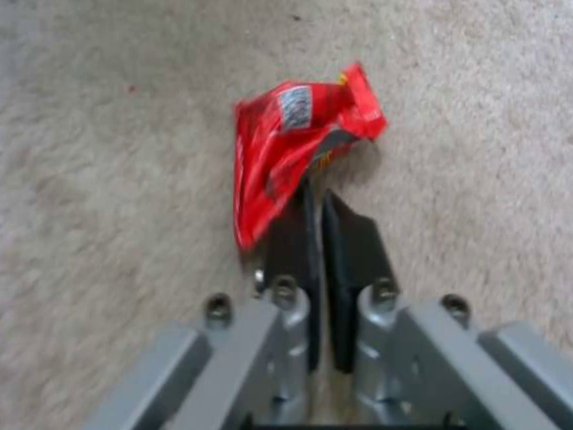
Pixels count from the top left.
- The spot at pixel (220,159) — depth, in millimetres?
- about 134 millimetres
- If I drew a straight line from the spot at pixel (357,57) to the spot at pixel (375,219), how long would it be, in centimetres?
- about 7.3 centimetres
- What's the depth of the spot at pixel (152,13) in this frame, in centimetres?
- about 15.9 centimetres
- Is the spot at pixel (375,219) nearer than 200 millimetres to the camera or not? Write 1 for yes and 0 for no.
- 1
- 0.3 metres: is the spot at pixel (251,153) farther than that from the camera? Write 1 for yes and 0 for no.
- 0
